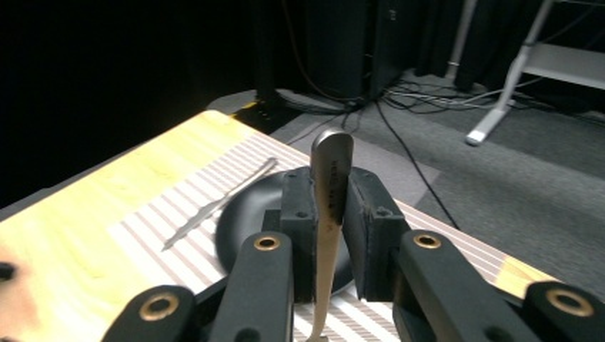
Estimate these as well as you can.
Looking through the camera, the surface at (468, 252) is about 0.390 meters away.
Looking through the camera, the surface at (525, 205) is about 1.214 meters away.
Looking through the camera, the surface at (512, 244) is about 1.097 meters away.
